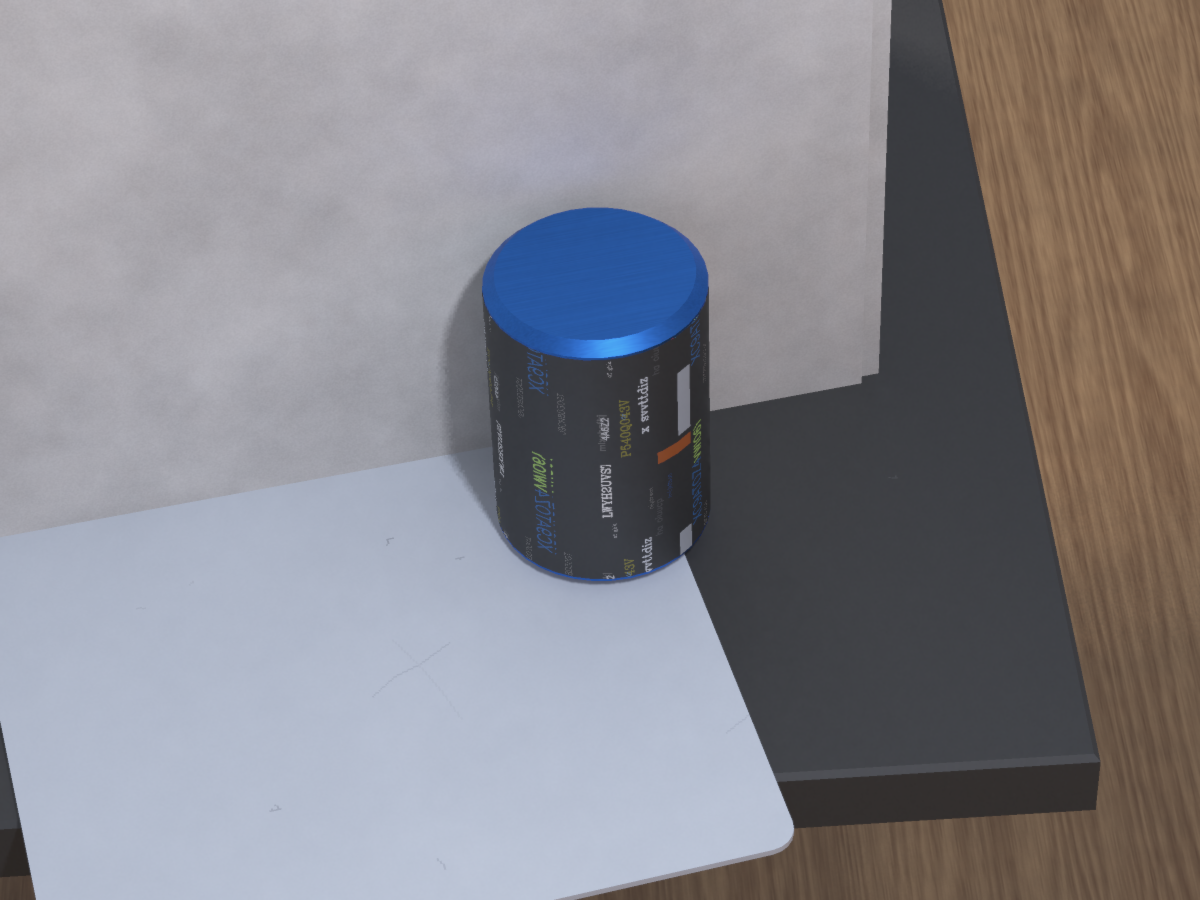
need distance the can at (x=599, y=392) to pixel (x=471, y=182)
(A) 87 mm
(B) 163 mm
A
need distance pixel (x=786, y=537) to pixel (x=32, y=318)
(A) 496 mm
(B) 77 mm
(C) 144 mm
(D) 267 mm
D
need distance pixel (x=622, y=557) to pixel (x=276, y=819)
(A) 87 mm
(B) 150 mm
B
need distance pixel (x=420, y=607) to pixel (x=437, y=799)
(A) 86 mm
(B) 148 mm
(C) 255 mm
A
